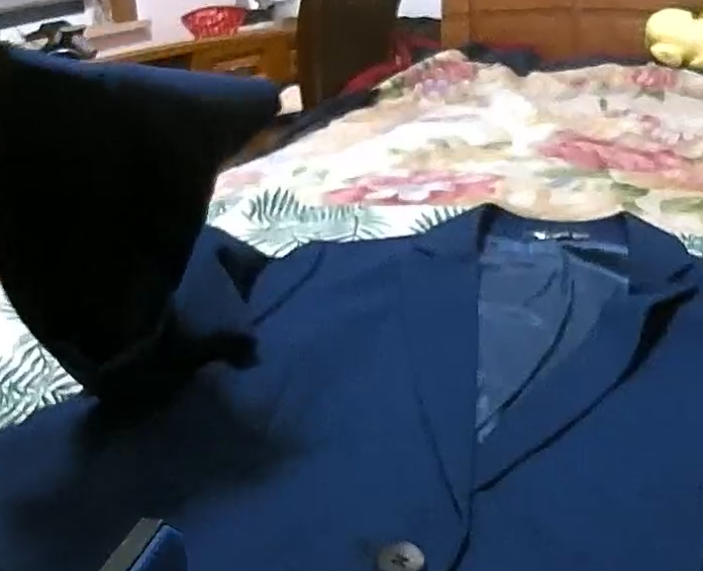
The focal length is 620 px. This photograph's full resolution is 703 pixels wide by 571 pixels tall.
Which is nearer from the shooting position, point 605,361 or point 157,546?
point 157,546

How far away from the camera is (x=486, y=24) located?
5.670 ft

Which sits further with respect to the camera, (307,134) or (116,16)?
(116,16)

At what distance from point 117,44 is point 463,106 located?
3.684 feet

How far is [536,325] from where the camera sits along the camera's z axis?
1.245 feet

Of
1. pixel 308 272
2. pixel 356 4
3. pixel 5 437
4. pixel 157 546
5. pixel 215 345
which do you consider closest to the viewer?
pixel 157 546

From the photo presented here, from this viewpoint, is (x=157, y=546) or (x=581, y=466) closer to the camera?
(x=157, y=546)

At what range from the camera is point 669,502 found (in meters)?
0.213

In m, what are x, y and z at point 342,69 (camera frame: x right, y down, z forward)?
(-0.031, -0.513, 1.421)

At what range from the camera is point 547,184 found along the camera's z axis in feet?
2.309

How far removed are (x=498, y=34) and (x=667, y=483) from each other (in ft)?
5.665

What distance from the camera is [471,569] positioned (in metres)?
0.203

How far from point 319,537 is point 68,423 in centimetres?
16.5

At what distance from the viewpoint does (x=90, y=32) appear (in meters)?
1.630

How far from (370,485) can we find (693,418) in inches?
6.14

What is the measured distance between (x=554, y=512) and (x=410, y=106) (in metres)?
1.242

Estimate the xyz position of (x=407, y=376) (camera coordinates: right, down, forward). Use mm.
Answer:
(31, 50, 342)

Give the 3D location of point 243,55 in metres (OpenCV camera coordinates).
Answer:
(-0.330, -0.677, 1.733)

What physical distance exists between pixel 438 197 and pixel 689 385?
434 millimetres

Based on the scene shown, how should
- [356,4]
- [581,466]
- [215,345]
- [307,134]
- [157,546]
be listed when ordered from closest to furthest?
[157,546] < [581,466] < [215,345] < [307,134] < [356,4]

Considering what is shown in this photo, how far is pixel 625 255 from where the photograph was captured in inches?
16.99

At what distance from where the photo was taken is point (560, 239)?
19.49 inches

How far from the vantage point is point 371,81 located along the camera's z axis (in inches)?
57.91
